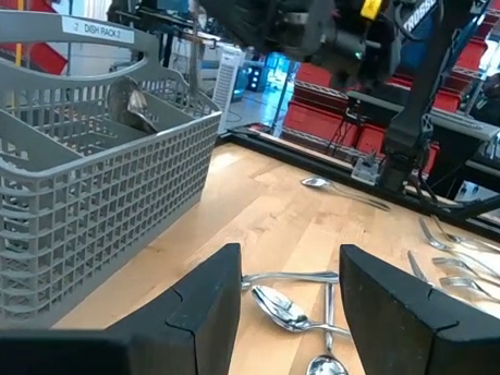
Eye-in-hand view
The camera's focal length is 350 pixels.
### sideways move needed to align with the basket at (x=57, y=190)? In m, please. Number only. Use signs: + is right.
-0.142

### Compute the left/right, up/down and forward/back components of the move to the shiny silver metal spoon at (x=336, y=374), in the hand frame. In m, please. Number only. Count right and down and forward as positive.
[0.048, 0.170, 0.118]

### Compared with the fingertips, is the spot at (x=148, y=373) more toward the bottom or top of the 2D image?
bottom

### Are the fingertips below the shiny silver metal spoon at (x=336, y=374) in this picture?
no

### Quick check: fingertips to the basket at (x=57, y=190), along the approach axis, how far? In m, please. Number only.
0.116

